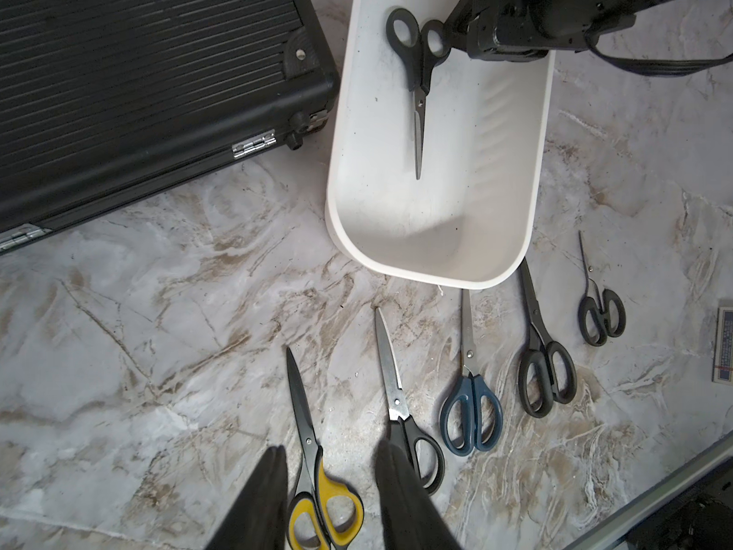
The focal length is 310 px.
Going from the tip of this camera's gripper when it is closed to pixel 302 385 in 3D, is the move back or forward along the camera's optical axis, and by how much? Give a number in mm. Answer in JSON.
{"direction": "forward", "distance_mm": 159}

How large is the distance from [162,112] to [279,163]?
0.092 m

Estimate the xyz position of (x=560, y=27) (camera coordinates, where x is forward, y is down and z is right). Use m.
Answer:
(0.193, -0.133, 0.110)

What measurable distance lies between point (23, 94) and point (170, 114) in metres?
0.071

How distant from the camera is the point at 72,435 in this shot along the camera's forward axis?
19.8cm

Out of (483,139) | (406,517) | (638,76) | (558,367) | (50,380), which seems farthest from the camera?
(638,76)

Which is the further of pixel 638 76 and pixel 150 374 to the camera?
pixel 638 76

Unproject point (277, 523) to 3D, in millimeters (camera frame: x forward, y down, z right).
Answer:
(79, 62, -24)

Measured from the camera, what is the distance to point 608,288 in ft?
1.211

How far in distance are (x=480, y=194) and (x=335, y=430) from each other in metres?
0.234

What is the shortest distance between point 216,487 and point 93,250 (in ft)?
0.638

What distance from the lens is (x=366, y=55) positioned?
259 millimetres

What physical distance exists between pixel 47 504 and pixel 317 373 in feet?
0.689

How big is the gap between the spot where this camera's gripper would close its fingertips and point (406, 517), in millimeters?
34

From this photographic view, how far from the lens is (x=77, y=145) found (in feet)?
0.513

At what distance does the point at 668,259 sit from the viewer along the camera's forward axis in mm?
401

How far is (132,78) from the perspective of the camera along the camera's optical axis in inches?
6.47

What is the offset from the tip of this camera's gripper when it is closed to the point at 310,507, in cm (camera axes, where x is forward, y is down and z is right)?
(15.7, 13.0, -3.8)

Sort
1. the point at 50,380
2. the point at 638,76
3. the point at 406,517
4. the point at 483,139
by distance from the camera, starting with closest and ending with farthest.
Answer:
the point at 406,517 → the point at 50,380 → the point at 483,139 → the point at 638,76

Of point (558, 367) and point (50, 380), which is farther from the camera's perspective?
point (558, 367)

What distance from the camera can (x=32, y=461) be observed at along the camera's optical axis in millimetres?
190

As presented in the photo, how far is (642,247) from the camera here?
1.271 ft

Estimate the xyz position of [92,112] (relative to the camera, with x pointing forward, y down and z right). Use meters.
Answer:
(0.158, -0.085, -0.153)

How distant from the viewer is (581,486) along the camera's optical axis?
35.7cm

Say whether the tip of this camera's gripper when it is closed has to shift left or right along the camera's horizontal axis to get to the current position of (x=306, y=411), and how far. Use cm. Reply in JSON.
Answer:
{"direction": "left", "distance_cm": 4.2}

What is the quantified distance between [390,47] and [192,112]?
176mm

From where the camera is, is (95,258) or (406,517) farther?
(95,258)
